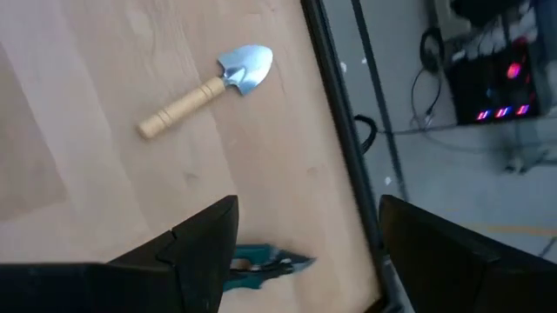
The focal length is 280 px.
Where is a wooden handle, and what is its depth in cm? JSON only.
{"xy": [177, 111], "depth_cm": 27.4}
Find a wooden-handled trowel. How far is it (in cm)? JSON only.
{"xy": [246, 62], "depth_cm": 31.6}
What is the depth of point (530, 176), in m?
2.79
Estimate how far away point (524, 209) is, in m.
2.69
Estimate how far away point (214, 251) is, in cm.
7.9
